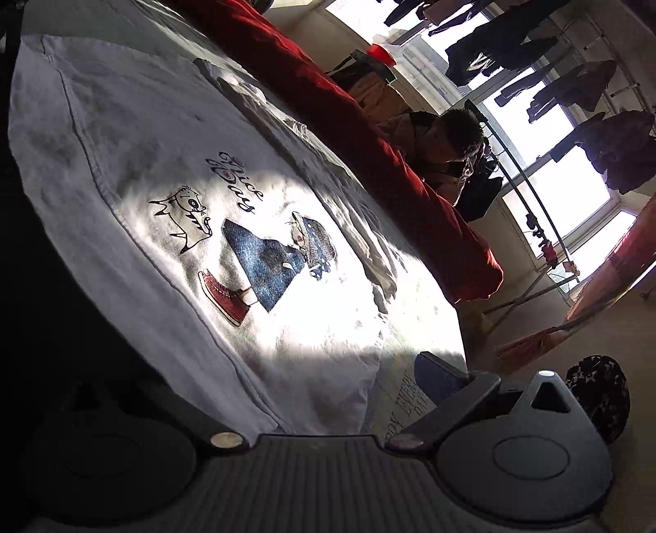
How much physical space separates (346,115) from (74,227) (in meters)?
0.768

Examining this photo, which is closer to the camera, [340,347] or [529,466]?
[529,466]

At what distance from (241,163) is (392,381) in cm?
25.0

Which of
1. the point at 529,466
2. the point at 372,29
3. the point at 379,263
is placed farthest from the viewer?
the point at 372,29

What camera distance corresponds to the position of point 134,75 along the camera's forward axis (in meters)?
0.217

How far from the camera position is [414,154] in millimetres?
1066

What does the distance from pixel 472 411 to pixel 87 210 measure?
0.189 meters

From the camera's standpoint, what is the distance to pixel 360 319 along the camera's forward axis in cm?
28.2

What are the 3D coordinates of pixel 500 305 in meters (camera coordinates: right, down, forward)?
(1.443, 0.181, 2.115)

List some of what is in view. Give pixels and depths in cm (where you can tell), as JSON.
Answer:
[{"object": "pale printed cover", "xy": [404, 403], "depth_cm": 26.0}, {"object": "long red rolled quilt", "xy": [368, 135], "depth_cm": 73.6}, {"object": "person", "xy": [450, 139], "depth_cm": 94.7}, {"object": "drying rack", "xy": [539, 199]}]

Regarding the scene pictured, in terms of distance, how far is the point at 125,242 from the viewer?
0.138 m

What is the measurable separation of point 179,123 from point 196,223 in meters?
0.124

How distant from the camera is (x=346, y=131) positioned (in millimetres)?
731

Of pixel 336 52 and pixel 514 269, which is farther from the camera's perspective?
pixel 514 269

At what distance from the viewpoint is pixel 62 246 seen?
10.7cm

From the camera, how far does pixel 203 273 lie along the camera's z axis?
0.172 meters

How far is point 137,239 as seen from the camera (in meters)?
0.146

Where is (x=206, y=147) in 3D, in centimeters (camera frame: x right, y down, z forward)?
(-9.9, -12.0, 24.2)
